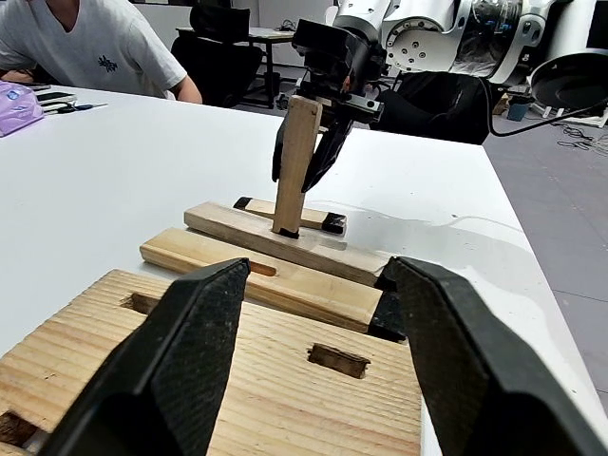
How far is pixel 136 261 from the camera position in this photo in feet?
0.894

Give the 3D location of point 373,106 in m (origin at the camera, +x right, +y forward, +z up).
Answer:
(0.054, 0.253, 0.122)

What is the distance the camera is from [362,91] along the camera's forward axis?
0.274 m

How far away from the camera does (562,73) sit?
231 mm

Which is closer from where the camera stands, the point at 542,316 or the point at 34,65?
the point at 542,316

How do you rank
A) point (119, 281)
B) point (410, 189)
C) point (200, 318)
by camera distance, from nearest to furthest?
1. point (200, 318)
2. point (119, 281)
3. point (410, 189)

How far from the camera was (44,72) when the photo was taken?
869 millimetres

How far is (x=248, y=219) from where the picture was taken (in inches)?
11.71

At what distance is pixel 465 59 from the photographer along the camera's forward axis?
0.267 meters

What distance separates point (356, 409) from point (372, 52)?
0.296m

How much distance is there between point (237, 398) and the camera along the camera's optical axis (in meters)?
0.159

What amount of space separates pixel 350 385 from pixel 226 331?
11.7cm

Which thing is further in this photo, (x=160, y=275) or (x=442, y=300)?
(x=160, y=275)

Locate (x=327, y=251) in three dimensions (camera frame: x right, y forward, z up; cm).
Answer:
(1.5, 26.9, -0.5)

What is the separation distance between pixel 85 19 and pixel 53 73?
0.646 feet

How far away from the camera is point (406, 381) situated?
17.6 cm

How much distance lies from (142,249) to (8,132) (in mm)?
481

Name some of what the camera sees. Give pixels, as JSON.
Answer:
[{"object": "black office chair", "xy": [223, 48]}, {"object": "desk", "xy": [256, 33]}]
